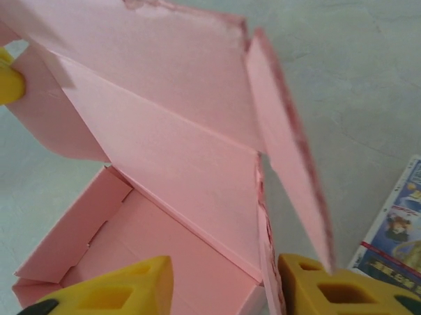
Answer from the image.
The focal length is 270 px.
How far should you strafe to line up with the box at (411, 230)? Roughly is fine.
Answer: Right 110 mm.
How far ahead, along the approach direction, is the box at (411, 230) from the gripper fingers? Roughly is fine.
Answer: 59 mm.
